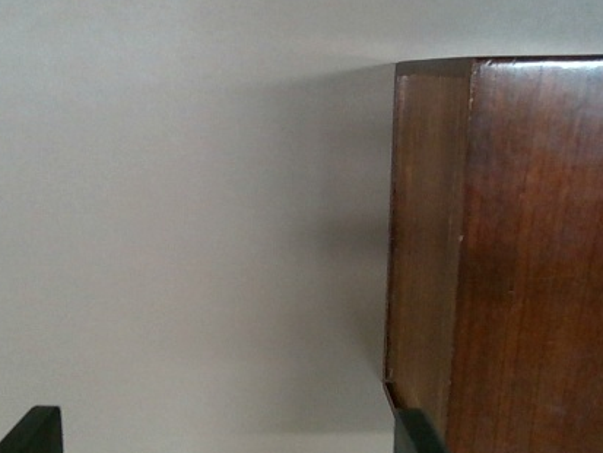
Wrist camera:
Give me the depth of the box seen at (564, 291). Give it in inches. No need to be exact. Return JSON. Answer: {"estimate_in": 15}
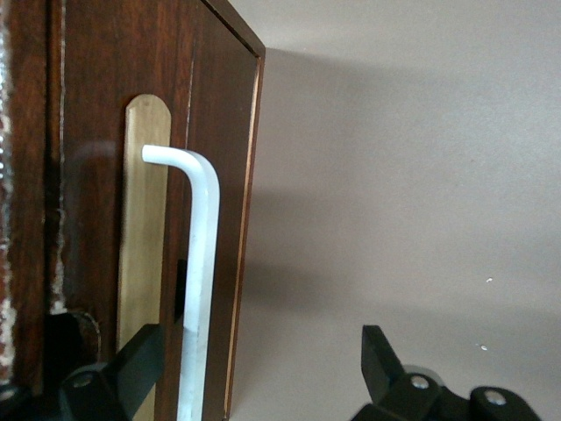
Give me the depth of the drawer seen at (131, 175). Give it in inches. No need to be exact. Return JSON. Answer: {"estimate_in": 5}
